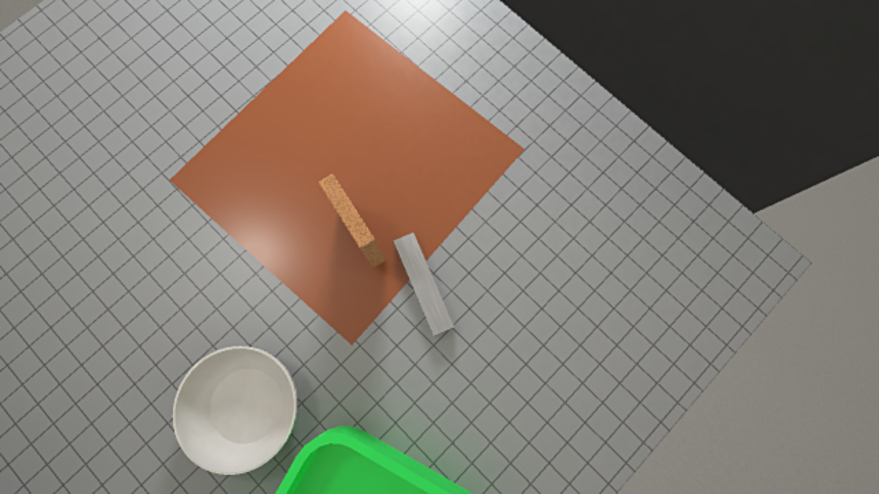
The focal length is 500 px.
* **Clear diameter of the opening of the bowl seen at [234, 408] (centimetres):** 10cm
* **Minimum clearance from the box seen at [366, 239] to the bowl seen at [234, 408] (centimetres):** 12cm
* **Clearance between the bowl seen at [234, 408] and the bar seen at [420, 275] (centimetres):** 13cm
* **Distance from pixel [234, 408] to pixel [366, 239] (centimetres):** 21cm
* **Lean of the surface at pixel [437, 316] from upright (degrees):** 90°
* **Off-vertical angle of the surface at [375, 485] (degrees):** 90°
